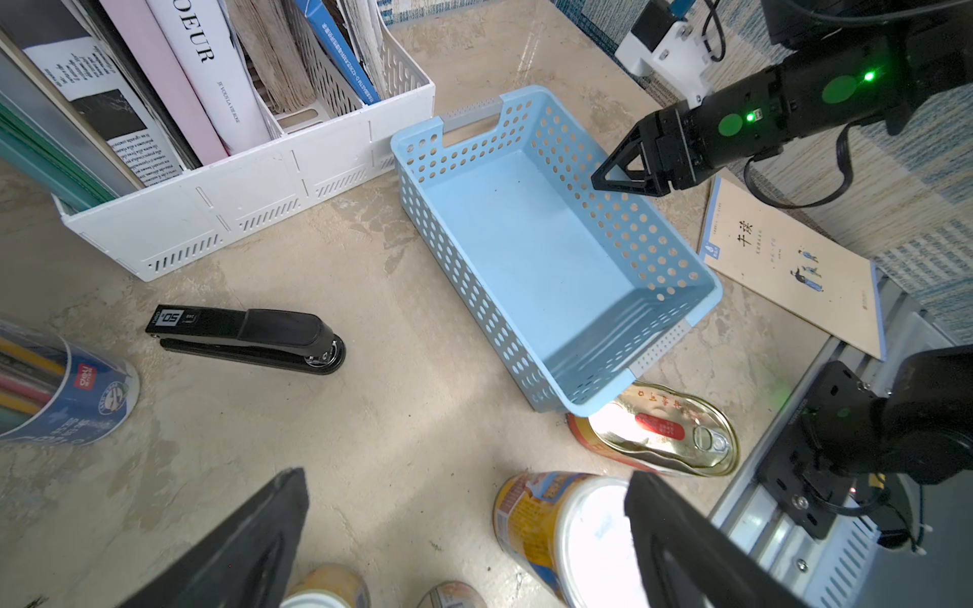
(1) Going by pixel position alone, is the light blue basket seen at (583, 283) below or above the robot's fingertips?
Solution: Above.
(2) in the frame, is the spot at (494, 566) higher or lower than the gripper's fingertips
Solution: Lower.
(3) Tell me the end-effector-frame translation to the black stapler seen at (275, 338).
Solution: Left by 15.1 centimeters, down by 5.9 centimeters, forward by 15.9 centimeters.
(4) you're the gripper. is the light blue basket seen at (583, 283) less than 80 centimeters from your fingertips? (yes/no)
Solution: Yes.
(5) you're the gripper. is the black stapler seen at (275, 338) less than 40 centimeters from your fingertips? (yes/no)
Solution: Yes.
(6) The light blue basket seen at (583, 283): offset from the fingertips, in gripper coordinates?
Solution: Right by 13.1 centimeters, down by 8.2 centimeters, forward by 30.2 centimeters.
